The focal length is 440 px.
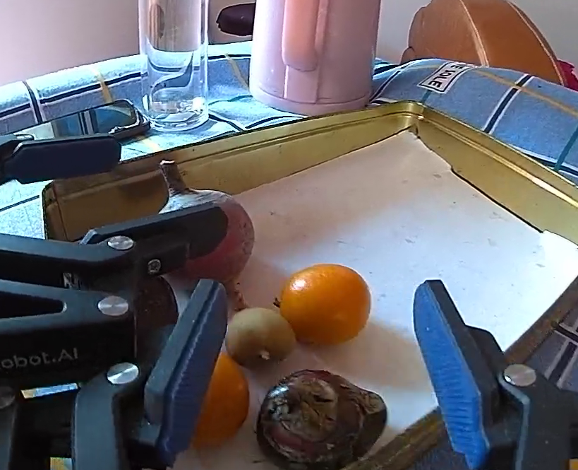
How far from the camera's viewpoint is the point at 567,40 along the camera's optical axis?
1.972m

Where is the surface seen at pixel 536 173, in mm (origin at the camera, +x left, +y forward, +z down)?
(-167, 256, -37)

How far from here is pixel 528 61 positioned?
1.036 metres

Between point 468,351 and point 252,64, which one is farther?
point 252,64

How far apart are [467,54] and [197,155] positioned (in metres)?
1.193

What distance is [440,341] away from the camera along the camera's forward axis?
95 millimetres

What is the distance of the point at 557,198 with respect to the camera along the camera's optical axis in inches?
9.70

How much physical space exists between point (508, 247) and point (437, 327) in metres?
0.189

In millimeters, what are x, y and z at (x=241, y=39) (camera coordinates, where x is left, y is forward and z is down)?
(267, 2128, -1024)

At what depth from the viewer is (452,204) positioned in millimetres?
289

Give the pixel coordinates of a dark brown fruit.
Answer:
(320, 423)

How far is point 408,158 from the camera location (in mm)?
326

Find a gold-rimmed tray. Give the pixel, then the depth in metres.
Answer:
(518, 179), 0.271 metres

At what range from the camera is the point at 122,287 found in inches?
4.11

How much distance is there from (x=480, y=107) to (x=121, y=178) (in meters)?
0.327

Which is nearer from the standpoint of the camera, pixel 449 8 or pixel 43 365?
pixel 43 365

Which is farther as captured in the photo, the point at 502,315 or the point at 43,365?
the point at 502,315

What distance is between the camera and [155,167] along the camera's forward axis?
0.788 ft

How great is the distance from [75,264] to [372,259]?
176mm
